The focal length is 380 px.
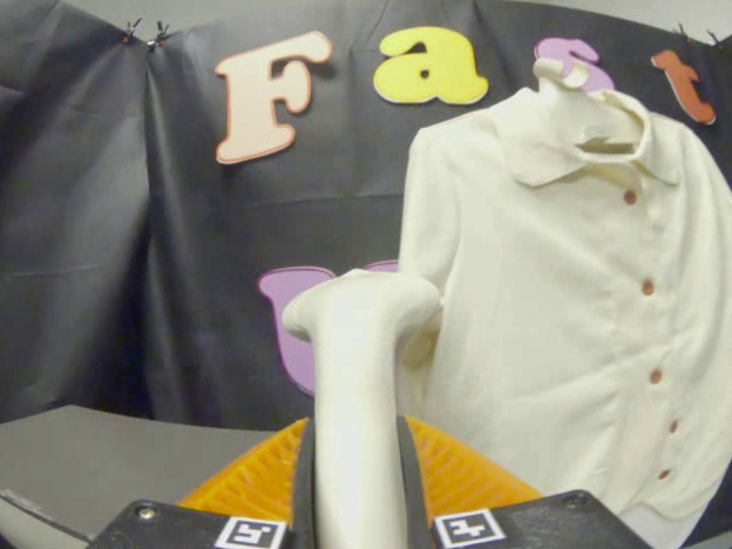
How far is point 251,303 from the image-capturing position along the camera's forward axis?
68.0cm

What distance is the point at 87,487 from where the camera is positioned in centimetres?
24.7

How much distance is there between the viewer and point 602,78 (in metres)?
0.666

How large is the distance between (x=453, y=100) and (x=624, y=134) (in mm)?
420

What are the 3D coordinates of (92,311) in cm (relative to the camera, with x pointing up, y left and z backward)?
(-7.5, 44.9, -51.5)

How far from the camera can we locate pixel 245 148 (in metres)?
0.678

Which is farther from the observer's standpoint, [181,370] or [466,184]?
[181,370]

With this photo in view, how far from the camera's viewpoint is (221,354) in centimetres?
67.6

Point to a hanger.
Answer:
(568,97)

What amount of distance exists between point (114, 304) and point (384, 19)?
2.920ft

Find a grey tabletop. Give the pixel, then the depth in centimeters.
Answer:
(95,462), 30.2 centimeters

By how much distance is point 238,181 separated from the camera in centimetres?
67.9

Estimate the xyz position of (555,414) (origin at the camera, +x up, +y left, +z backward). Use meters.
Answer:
(-0.138, -0.161, -0.279)

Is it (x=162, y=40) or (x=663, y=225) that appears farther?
(x=162, y=40)

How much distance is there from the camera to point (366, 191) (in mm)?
660

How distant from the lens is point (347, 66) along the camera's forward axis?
0.689m

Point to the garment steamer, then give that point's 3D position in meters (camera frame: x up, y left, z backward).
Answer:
(357, 409), at (-0.056, 0.003, -0.131)

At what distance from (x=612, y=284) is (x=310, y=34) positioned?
0.814 metres

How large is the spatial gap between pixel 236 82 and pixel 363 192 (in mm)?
404

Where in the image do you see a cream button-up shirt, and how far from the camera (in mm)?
(598,303), 295 mm

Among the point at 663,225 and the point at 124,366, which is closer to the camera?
the point at 663,225
